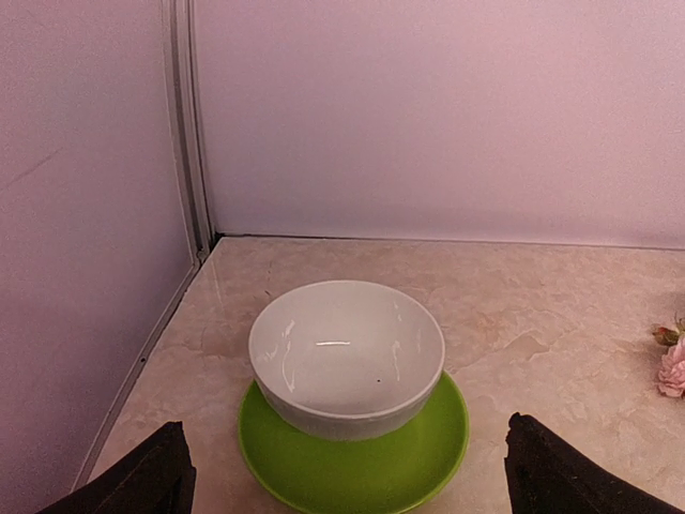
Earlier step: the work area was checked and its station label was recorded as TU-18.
### Is the green saucer seen at (428,451) farther from the camera than the white bowl seen at (346,353)? Answer yes or no.
No.

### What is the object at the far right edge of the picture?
A pink flower

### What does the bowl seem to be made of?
The bowl seems to be made of glossy ceramic or smooth plastic.

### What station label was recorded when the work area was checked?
The recorded station label was TU-18.

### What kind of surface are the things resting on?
A beige, marble-patterned surface

